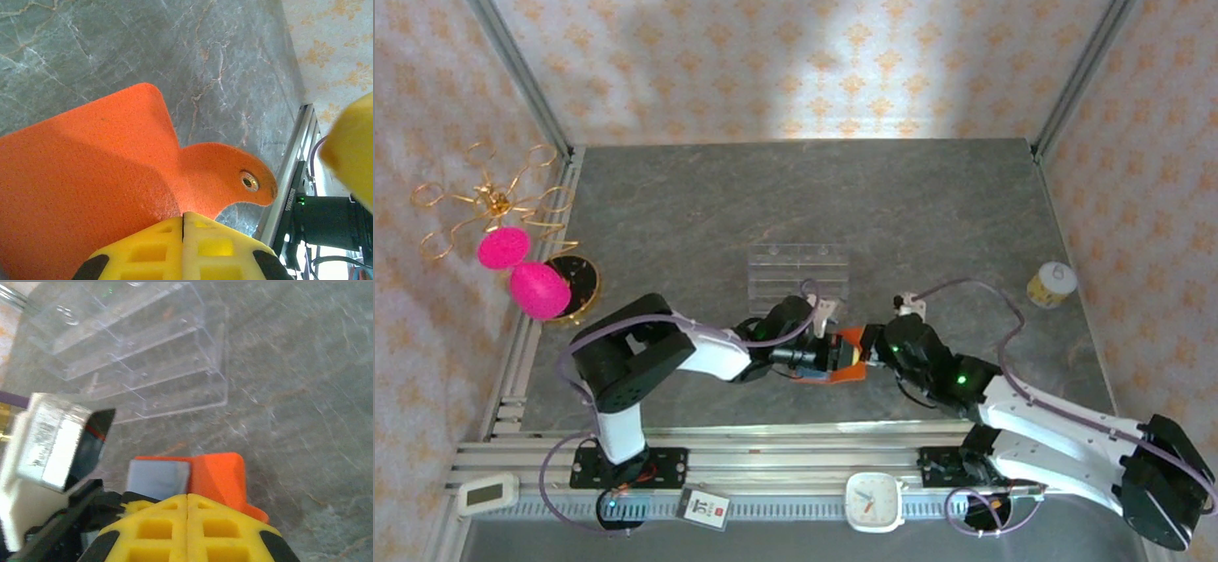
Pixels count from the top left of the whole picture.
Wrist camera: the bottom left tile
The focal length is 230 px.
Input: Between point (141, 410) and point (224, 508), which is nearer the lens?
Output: point (224, 508)
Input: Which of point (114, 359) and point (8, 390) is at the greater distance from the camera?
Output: point (8, 390)
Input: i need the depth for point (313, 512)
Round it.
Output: 14 cm
